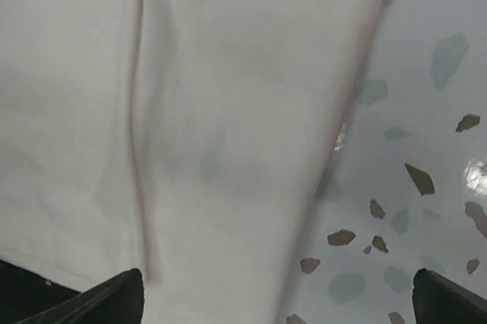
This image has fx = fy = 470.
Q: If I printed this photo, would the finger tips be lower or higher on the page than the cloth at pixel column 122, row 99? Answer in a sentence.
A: In the photo, the finger tips appear lower than the cloth at pixel column 122, row 99.
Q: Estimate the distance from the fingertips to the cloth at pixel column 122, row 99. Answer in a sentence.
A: Distance from the claw tips to the cloth at pixel column 122, row 99 is estimated at 13.7 cm.
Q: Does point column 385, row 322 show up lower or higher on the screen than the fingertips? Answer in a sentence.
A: In the camera image, point column 385, row 322 appears lower than the fingertips.
